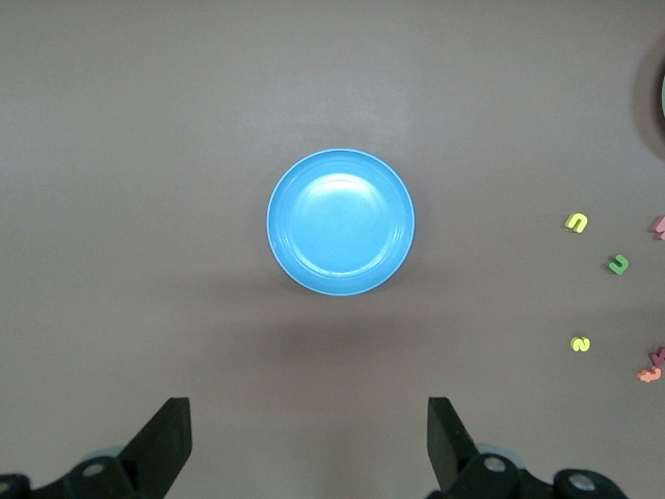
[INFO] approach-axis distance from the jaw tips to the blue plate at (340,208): 39.9 cm
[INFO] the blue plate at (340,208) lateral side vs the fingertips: right
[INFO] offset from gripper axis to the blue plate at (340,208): 1.6 cm to the right, 9.0 cm up
